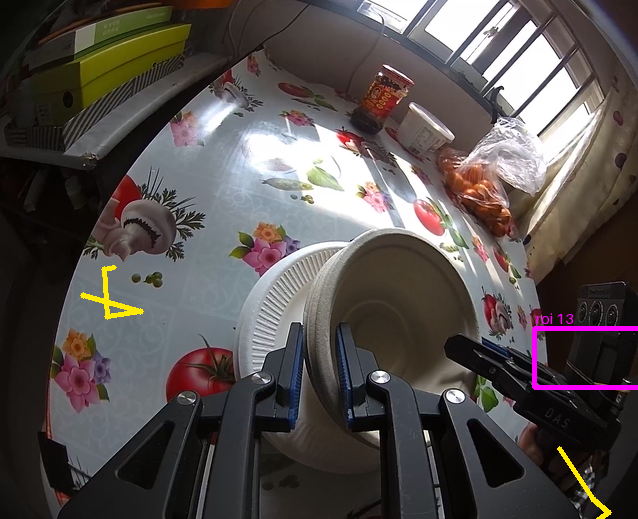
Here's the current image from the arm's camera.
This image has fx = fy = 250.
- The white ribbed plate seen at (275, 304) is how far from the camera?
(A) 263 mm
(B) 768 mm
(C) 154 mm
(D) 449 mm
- (C)
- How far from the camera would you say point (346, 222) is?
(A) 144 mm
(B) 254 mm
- (B)
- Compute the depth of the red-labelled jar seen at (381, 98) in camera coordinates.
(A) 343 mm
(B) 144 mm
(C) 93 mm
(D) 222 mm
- (A)
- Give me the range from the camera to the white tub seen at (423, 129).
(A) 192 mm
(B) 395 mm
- (B)
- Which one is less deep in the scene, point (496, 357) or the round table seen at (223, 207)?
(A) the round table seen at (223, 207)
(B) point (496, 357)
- (B)
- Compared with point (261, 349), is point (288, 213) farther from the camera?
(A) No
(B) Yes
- (B)
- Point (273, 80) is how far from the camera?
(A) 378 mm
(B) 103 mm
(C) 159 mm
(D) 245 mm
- (A)
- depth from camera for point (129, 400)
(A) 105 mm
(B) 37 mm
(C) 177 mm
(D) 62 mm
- (A)
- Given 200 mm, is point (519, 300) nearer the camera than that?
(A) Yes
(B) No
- (B)
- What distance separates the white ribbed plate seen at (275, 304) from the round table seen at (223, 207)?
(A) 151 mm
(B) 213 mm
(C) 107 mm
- (C)
